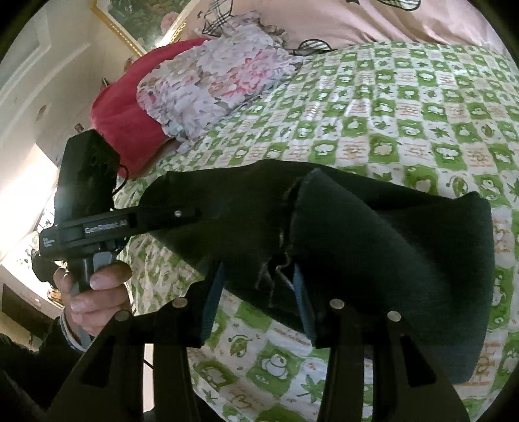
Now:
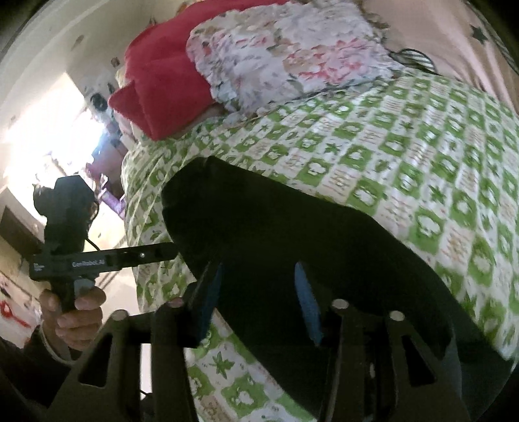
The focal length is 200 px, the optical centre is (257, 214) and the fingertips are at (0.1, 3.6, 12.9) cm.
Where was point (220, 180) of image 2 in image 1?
[176, 183]
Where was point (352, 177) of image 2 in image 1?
[264, 147]
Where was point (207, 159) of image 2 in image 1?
[165, 175]
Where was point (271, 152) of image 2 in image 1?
[211, 157]
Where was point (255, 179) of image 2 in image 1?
[199, 174]
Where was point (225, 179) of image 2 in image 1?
[179, 182]
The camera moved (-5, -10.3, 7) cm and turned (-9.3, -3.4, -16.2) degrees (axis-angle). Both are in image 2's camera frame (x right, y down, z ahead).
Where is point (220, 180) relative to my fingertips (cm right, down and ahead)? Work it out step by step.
Same point in image 1: (176, 183)
Lens distortion: too large to triangulate
Depth ≈ 25.9 cm
Right of the camera = (x - centre x) × depth / focal length = (220 - 257) × 25.9 / 200 = -4.8 cm
Down from the camera = (y - centre y) × depth / focal length = (180 - 214) × 25.9 / 200 = -4.4 cm
Offset = (right, down, depth) - fingertips = (-4.8, -4.4, 25.9) - (0.1, 3.6, 12.9) = (-4.9, -8.0, 13.0) cm
Between the fingers? no
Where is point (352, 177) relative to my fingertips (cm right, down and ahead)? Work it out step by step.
Same point in image 1: (264, 147)
Lens distortion: small
Without the rotation = (264, 147) rotated by (9.3, 3.4, 16.2) degrees = (301, 115)
Shift in y = 115 - 177 = -62 px
Pixels from centre = 115 - 214 = -99 px
Depth = (focal length × move down - pixels from centre × move ahead) / shift = (200 × (-10.3) - (-99) × 7) / (-62) = (-2060 - (-693)) / (-62) = -1367 / (-62) = 22.0 cm
Right of the camera ≈ 11.4 cm
Down from the camera ≈ -4.5 cm
Offset = (right, down, depth) - fingertips = (11.4, -4.5, 22.0) - (0.1, 3.6, 12.9) = (11.3, -8.1, 9.1) cm
Between the fingers? no
